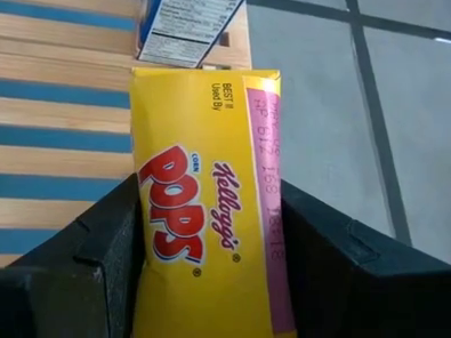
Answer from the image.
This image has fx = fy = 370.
Could you tell me how far to the left or right the yellow cereal box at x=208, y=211 is from the fingers? (in mm)
Answer: Looks like 3 mm to the left.
Camera-to-yellow cereal box range? (in mm)
Answer: I'd say 83 mm.
